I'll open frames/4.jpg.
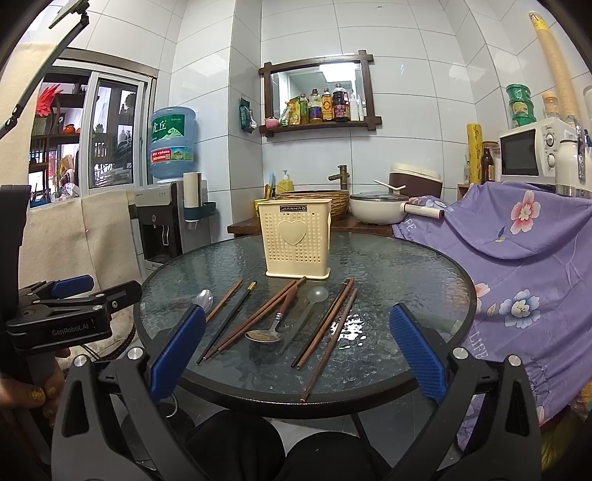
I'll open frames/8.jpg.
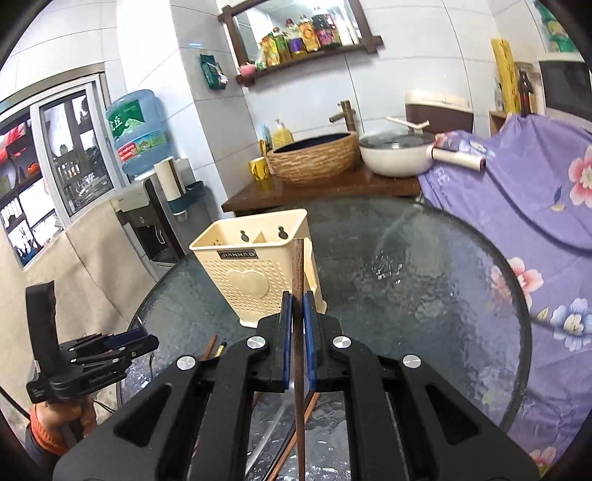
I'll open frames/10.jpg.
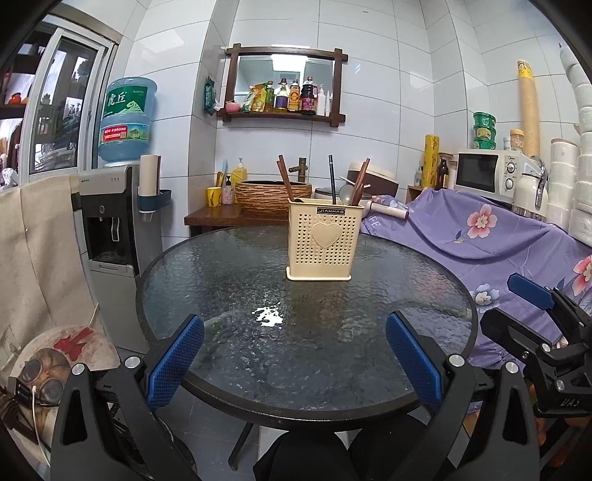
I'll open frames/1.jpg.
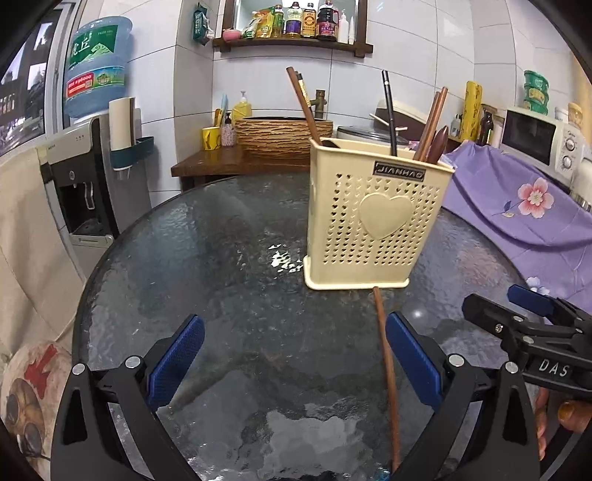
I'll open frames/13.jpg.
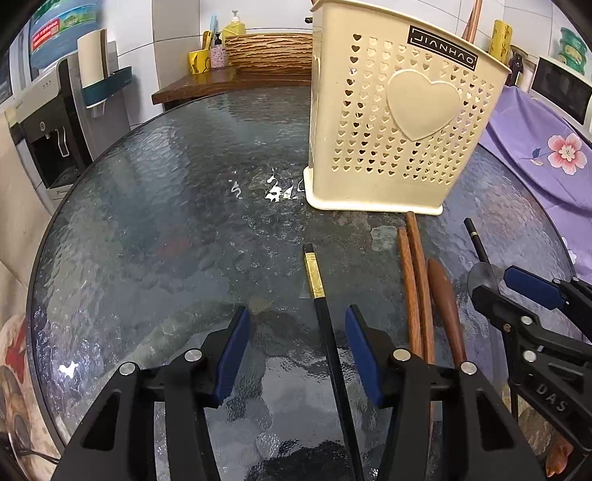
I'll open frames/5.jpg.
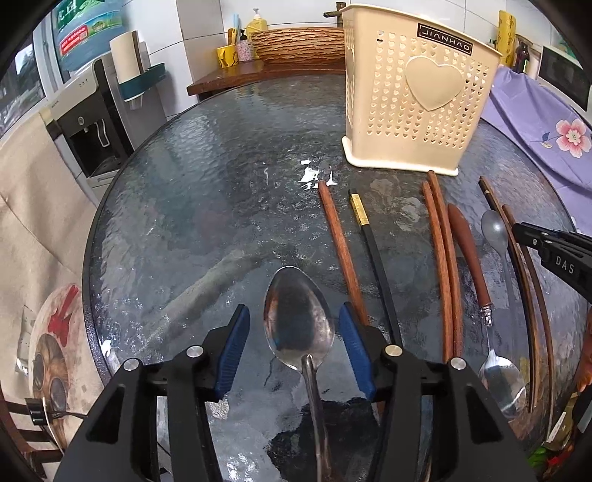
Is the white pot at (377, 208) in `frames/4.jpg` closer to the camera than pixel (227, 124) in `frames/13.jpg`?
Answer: No.
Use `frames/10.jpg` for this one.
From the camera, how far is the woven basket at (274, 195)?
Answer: 96.1 cm.
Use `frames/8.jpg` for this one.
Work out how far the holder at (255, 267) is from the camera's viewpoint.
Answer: 24.6 cm.
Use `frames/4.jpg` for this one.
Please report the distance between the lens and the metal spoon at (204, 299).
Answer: 34.3 cm.
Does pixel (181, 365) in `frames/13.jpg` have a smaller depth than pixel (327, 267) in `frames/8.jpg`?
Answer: Yes.
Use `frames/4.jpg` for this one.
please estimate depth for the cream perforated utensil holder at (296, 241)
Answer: 44.7 cm.
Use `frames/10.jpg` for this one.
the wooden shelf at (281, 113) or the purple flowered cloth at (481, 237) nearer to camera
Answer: The purple flowered cloth.
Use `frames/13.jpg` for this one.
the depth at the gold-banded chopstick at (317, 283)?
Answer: 13.8 cm.
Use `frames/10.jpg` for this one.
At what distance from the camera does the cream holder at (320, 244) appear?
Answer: 43.1 cm.
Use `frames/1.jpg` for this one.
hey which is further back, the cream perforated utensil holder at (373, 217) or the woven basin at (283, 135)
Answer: The woven basin.
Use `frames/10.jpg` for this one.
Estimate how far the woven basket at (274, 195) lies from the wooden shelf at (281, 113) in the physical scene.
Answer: 56.7 cm.
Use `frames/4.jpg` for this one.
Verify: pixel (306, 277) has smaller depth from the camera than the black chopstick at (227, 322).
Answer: No.
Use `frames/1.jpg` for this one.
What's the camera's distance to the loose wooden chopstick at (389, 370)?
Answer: 16.8 cm.
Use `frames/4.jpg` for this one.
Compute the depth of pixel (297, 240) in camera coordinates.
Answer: 44.5 cm.
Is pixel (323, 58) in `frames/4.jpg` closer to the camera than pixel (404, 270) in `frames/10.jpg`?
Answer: No.
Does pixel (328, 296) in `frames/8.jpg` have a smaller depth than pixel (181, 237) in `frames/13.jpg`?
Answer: No.
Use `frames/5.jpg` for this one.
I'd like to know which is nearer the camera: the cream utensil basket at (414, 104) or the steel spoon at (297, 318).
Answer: The steel spoon.
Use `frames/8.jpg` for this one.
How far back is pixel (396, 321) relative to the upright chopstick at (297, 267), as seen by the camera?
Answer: 13.3 cm.
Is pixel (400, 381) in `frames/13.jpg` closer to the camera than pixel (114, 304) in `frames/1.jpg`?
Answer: Yes.
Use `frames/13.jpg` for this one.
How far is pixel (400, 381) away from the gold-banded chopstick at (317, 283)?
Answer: 8.1 cm.
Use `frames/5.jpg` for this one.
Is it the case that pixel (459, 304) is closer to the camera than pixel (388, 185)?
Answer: Yes.
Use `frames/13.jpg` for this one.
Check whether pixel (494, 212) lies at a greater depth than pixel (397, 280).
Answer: Yes.
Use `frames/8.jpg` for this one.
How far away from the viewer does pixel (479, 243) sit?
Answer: 33.0 cm.
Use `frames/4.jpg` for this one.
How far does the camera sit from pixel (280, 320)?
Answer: 31.8 cm.
